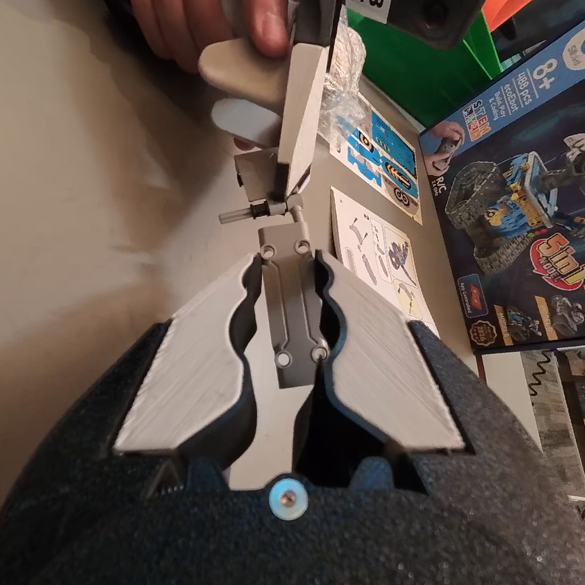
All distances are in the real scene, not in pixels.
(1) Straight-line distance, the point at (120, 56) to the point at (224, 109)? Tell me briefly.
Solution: Straight line: 7.7 centimeters.
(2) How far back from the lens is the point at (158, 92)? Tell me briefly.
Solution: 20.7 centimeters or so.
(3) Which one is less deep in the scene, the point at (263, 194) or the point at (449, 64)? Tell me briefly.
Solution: Should be the point at (263, 194).
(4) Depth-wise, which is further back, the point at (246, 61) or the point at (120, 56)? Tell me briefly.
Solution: Farther: the point at (120, 56)
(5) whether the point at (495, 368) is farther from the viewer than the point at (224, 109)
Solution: yes
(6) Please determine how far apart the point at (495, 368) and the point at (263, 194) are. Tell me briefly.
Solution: Around 43.9 centimeters, point to point.
